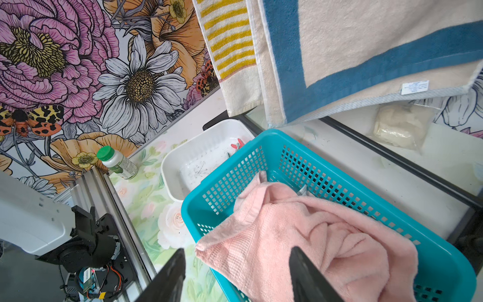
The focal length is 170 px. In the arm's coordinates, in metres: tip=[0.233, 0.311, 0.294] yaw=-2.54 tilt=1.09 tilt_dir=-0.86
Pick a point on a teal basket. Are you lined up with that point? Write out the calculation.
Teal basket: at (304, 172)
Going straight down, the gripper lands at: (264, 275)
Error right in the picture: about 0.096 m
Error up in the picture: about 0.170 m
Picture right, in the arm's axes = (cos(yaw), sin(yaw)) = (cos(-2.54), sin(-2.54)) = (-0.824, -0.566)
Picture up, in the arm's axes = (-sin(yaw), cos(yaw)) = (0.566, -0.824)
Move = error right * picture right + error up * picture up = 0.096 * (-0.824, -0.566) + 0.170 * (0.566, -0.824) = (0.017, -0.194) m
Goal = tip + move = (0.233, 0.311) + (0.017, -0.194) = (0.250, 0.117) m
Distance to move = sqrt(0.017^2 + (-0.194)^2) = 0.195 m
Lined up (within 0.02 m)? 0.195 >= 0.02, so no
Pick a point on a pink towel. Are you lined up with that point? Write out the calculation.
Pink towel: at (364, 258)
Going straight down, the gripper lands at: (264, 275)
Error right in the picture: about 0.147 m
Error up in the picture: about 0.019 m
Picture right, in the arm's axes = (cos(yaw), sin(yaw)) = (cos(-2.54), sin(-2.54)) = (-0.824, -0.566)
Picture up, in the arm's axes = (-sin(yaw), cos(yaw)) = (0.566, -0.824)
Move = error right * picture right + error up * picture up = 0.147 * (-0.824, -0.566) + 0.019 * (0.566, -0.824) = (-0.110, -0.099) m
Goal = tip + move = (0.233, 0.311) + (-0.110, -0.099) = (0.123, 0.212) m
Distance to move = sqrt((-0.110)^2 + (-0.099)^2) = 0.148 m
Lined up (within 0.02 m)? 0.148 >= 0.02, so no
